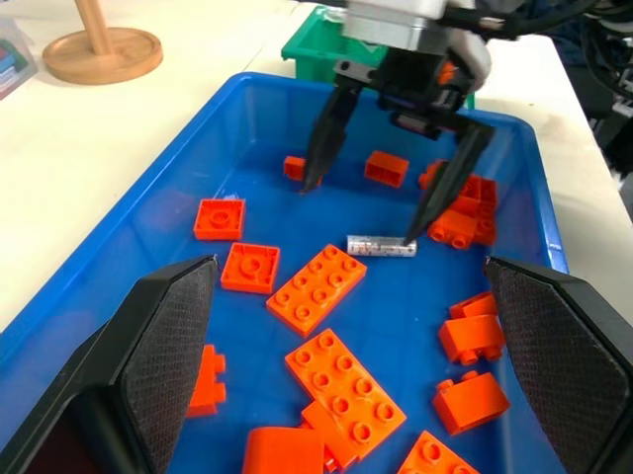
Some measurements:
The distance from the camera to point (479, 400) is 18.7 centimetres.
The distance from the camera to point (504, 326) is 9.2 centimetres.
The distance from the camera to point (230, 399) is 19.5 centimetres.
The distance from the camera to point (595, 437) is 6.1 centimetres.
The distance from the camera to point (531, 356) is 8.0 centimetres.
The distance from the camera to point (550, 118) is 42.4 centimetres.
